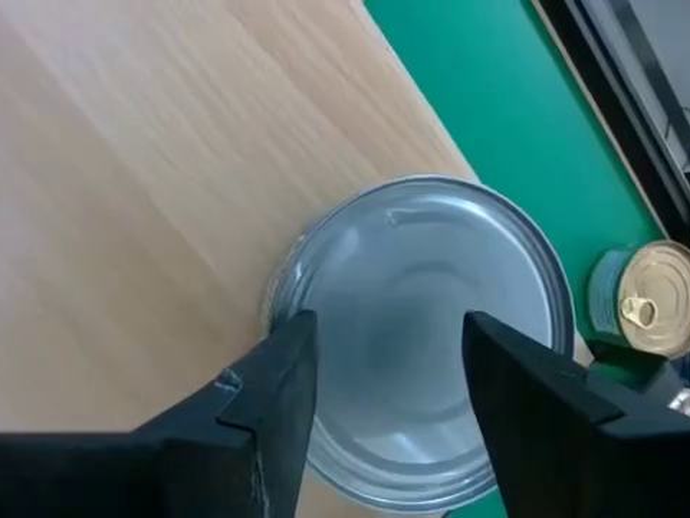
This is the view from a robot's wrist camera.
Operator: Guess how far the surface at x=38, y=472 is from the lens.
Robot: 3.5 centimetres
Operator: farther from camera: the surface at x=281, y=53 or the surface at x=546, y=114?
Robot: the surface at x=546, y=114
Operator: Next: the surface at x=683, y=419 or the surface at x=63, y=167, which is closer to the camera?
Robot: the surface at x=683, y=419
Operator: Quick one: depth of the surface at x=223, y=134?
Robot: 13.8 centimetres
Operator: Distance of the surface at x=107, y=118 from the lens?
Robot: 13.0 centimetres
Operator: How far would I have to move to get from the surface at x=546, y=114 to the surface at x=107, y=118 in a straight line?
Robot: 31.0 centimetres
